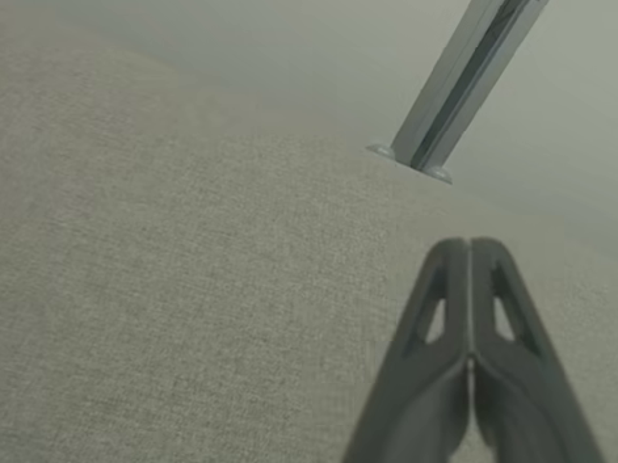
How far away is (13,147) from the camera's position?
308 millimetres

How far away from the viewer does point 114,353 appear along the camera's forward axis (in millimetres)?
241

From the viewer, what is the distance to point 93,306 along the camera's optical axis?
25.3cm

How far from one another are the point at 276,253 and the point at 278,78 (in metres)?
0.460

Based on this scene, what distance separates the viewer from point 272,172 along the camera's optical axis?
14.66 inches

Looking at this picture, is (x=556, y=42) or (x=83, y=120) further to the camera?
(x=556, y=42)

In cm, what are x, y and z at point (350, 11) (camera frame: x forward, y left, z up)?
(67.9, -4.3, 23.2)

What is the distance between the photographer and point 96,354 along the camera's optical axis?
23.8 cm

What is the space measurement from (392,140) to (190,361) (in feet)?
1.812

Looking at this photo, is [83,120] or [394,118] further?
[394,118]

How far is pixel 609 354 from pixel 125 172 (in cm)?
27.4

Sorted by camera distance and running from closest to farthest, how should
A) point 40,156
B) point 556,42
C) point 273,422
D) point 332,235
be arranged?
1. point 273,422
2. point 40,156
3. point 332,235
4. point 556,42

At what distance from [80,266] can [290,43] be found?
0.497 m

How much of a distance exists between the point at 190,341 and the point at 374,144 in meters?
0.538

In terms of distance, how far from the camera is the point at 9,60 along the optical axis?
0.370 meters

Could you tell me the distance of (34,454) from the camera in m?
0.207

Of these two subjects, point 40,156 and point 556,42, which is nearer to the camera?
point 40,156

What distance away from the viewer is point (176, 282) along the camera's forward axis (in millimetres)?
276

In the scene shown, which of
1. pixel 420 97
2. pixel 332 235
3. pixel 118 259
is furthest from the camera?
pixel 420 97

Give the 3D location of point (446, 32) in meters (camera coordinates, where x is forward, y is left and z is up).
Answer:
(0.674, -0.145, 0.215)

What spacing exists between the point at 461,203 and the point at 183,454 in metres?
0.283

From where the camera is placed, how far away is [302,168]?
1.294 feet

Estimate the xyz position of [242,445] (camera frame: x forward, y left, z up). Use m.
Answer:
(0.228, 0.021, -0.071)
